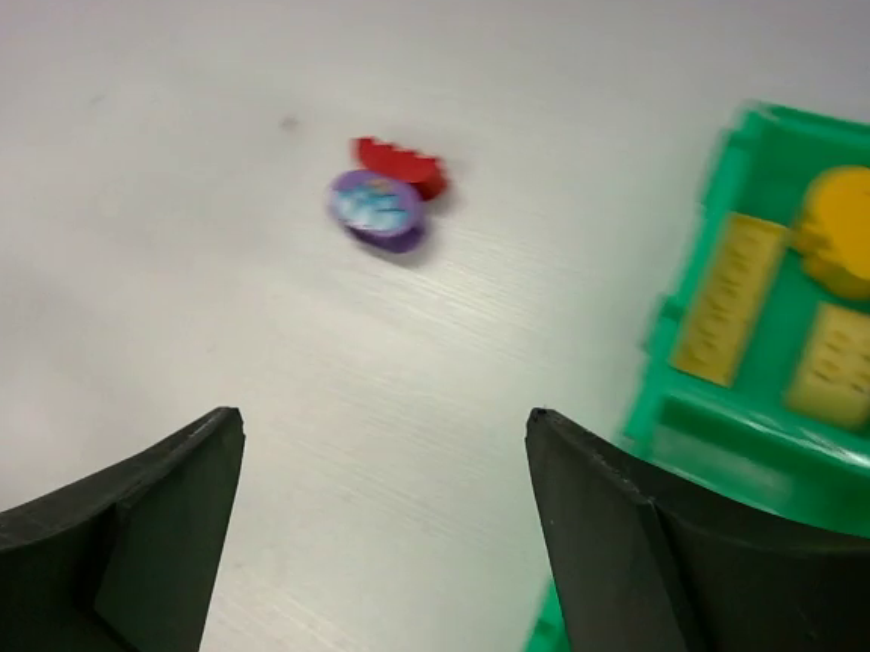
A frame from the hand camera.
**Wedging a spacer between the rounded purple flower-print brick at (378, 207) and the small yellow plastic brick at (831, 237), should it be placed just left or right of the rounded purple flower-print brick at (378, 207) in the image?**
right

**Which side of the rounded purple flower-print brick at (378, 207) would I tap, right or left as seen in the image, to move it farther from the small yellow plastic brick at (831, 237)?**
right

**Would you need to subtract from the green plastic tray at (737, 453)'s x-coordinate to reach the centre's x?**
yes

